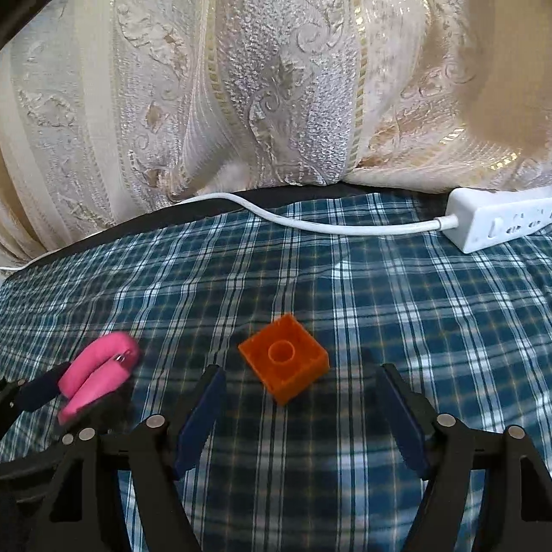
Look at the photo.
Question: Planning a pinch grasp: is the orange block @ (284, 358) narrower than the 18 millimetres finger gap?
Answer: no

